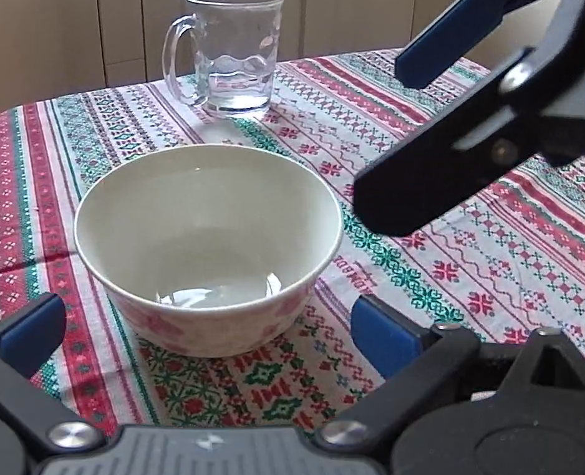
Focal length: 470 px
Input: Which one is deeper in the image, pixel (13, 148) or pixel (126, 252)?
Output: pixel (13, 148)
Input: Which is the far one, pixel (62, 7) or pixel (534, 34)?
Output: pixel (534, 34)
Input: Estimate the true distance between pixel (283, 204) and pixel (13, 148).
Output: 0.232 m
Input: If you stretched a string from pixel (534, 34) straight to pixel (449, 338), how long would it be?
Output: 1.037 m
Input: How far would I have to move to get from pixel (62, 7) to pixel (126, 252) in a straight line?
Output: 0.742 m
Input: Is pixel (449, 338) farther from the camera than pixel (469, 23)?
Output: no
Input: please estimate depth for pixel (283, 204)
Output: 0.219 m
